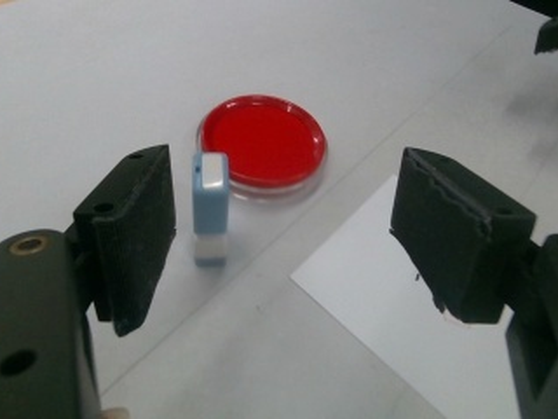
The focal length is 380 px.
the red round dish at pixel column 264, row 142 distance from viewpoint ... 22.8 centimeters
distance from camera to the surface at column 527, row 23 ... 41.1 centimeters
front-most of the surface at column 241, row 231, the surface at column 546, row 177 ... the surface at column 241, row 231
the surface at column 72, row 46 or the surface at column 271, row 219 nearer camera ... the surface at column 271, row 219
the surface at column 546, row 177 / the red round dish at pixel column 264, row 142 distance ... 20.0 centimeters
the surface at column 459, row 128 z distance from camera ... 28.8 centimeters
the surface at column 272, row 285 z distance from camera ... 18.8 centimeters
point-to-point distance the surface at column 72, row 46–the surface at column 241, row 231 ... 20.2 centimeters
